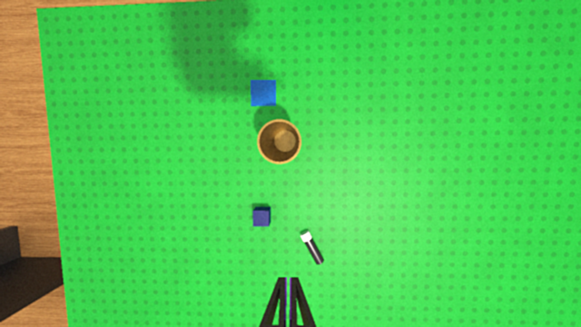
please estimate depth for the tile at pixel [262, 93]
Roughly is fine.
19 in
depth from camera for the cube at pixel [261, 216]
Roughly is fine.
19 in
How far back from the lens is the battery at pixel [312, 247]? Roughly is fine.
20 in
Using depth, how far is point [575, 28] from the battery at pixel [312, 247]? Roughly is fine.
24 in
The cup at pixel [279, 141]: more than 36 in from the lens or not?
No
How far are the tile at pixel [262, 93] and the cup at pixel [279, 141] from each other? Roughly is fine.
4 in
